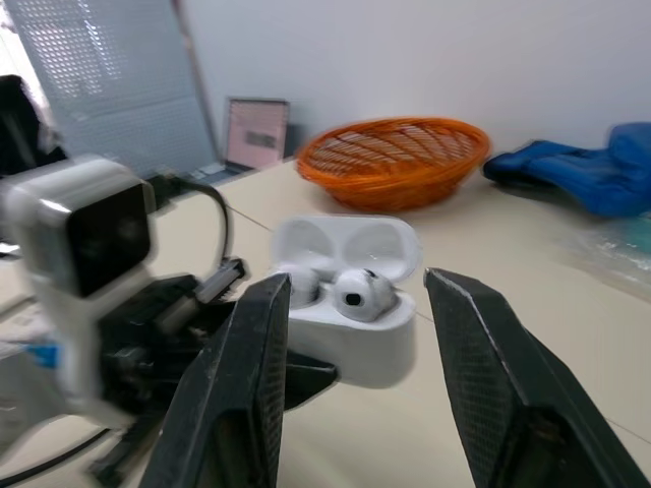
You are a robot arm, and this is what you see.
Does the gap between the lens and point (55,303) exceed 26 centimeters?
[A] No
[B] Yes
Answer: [A] No
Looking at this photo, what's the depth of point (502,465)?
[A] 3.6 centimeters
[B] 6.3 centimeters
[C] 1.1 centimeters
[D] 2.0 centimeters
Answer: [B] 6.3 centimeters
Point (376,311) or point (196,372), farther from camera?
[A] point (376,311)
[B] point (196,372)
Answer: [A] point (376,311)
